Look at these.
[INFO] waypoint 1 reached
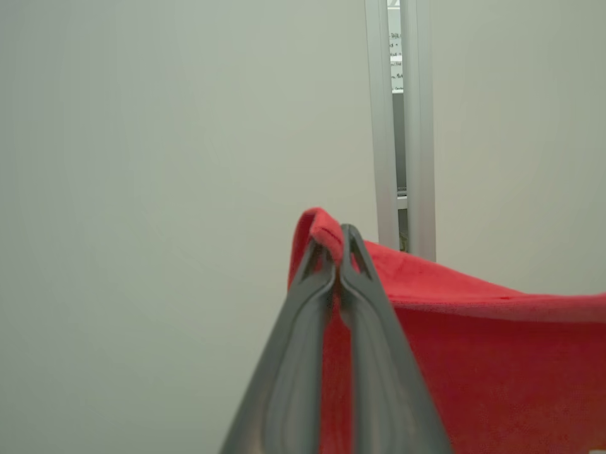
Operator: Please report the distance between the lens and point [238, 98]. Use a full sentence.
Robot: The camera depth at point [238, 98] is 39 cm.
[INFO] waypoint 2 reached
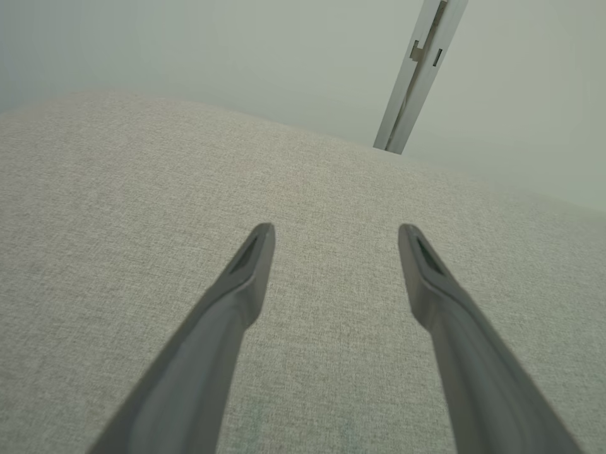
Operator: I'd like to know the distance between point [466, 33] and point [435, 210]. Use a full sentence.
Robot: The actual distance between point [466, 33] and point [435, 210] is close to 50 cm.
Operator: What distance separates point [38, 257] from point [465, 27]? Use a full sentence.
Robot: The vector from point [38, 257] to point [465, 27] has a length of 76 cm.
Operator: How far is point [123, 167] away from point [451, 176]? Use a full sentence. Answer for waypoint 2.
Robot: A straight line from point [123, 167] to point [451, 176] would be 40 cm long.
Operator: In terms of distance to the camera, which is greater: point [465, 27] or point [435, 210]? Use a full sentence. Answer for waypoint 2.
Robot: Of the pair point [465, 27] and point [435, 210], the one farther out is point [465, 27].
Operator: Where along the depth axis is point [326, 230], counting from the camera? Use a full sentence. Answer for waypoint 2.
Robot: In camera coordinates, point [326, 230] has a depth of 26 cm.
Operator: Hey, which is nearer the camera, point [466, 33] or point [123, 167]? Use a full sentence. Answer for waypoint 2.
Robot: Of point [123, 167] and point [466, 33], the one nearer the lens is point [123, 167].
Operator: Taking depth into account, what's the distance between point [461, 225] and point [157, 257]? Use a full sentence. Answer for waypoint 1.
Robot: From point [461, 225] to point [157, 257] it is 43 cm.
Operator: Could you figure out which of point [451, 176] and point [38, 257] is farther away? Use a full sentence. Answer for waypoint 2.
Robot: Depth comparison of point [451, 176] and point [38, 257]: the farther is point [451, 176].
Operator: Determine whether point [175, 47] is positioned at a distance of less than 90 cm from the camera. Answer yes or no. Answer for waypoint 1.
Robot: Yes.
